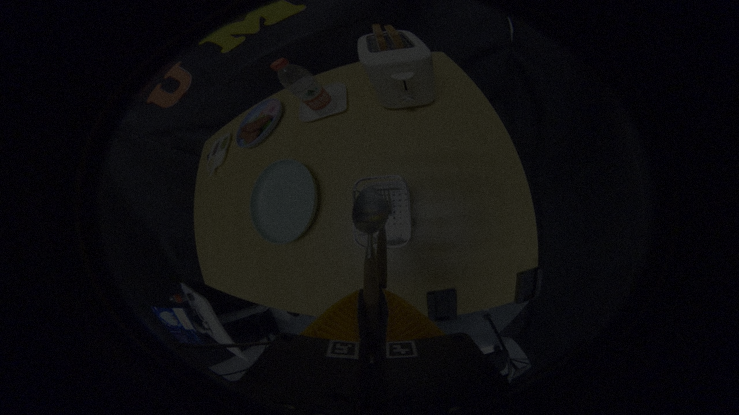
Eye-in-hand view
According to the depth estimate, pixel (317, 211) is 37.1 centimeters from the camera.
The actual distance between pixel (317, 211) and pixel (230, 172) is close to 40.2 centimeters.
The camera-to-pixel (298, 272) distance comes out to 36.5 centimeters.
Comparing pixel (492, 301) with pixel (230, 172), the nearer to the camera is pixel (492, 301).
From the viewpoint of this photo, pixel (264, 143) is 44.1 centimeters away.
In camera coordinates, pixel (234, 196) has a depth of 44.4 centimeters.
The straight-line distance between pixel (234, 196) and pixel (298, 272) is 33.9 centimeters.
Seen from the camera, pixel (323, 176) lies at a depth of 37.8 centimeters.
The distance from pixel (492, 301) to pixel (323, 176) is 46.0 centimeters.
